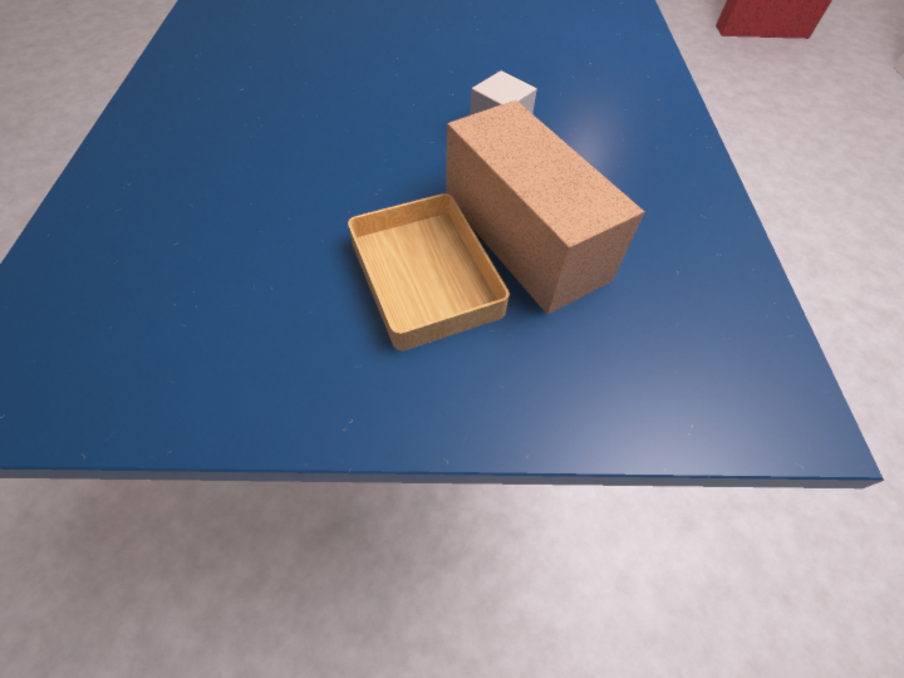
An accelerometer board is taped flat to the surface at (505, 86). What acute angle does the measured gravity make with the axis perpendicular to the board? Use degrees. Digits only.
0

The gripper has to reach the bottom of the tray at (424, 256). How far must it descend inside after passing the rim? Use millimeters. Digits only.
29

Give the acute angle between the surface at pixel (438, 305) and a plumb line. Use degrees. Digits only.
90

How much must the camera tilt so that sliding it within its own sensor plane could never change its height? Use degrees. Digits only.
33

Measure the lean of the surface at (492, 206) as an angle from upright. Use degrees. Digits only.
0

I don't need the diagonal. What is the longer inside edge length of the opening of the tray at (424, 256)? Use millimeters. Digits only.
163

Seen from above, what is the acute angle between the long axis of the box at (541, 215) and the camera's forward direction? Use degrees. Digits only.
33

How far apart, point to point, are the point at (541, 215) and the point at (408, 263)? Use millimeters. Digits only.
167

